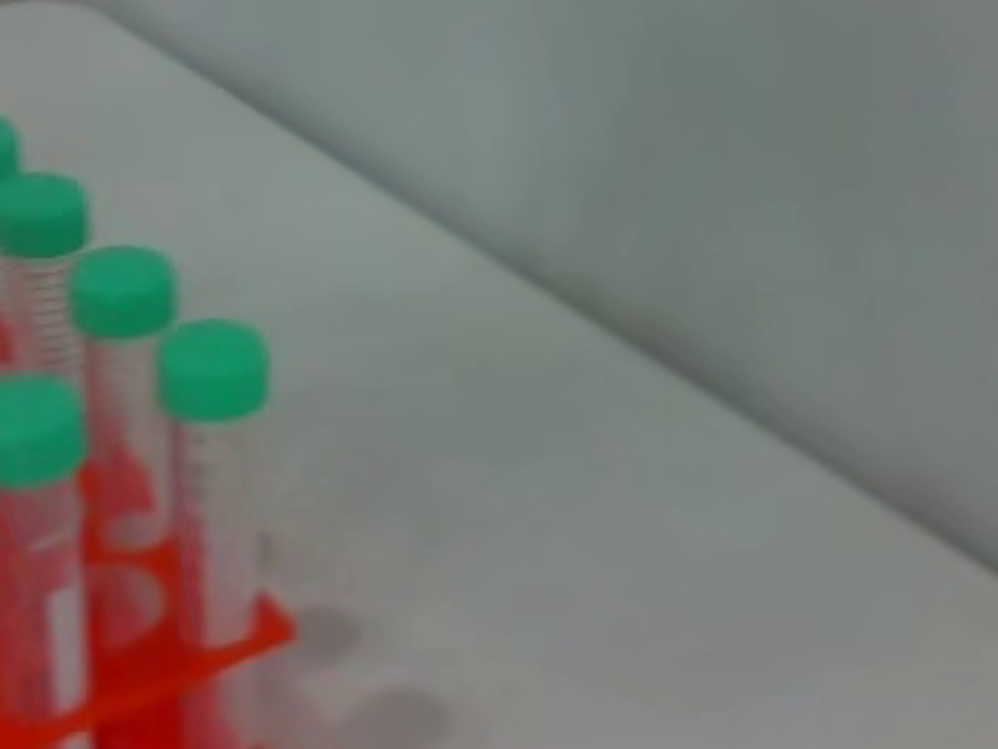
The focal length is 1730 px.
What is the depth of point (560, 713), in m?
0.438
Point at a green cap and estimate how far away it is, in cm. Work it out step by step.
Position in the image: (18, 426)
Opposite edges: (21, 377), (21, 486)
Apparent span = 486 - 377 = 109 px
Actual span ≈ 2.0 cm
Distance = focal length × actual span / apparent span = 1730 × 2.0 / 109 = 31.7 cm
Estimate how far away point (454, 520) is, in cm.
50.4
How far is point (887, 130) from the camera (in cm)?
49.0
